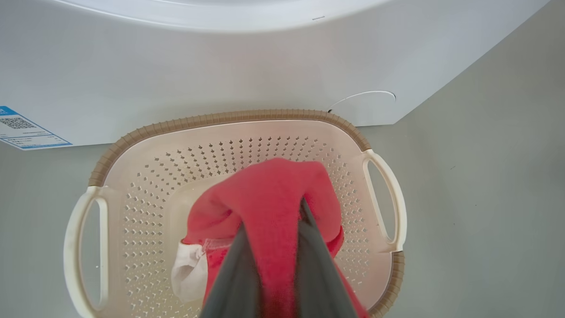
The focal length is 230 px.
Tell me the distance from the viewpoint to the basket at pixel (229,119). 25 cm.
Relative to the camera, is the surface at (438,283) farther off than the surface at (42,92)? Yes.
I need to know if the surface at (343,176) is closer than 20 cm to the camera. No.
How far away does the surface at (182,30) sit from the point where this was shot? 17 cm.
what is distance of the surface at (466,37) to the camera 23 cm.
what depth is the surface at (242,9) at 18 cm.
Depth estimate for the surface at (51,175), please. 32 cm.
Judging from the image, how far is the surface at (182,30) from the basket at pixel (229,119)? 10 cm.
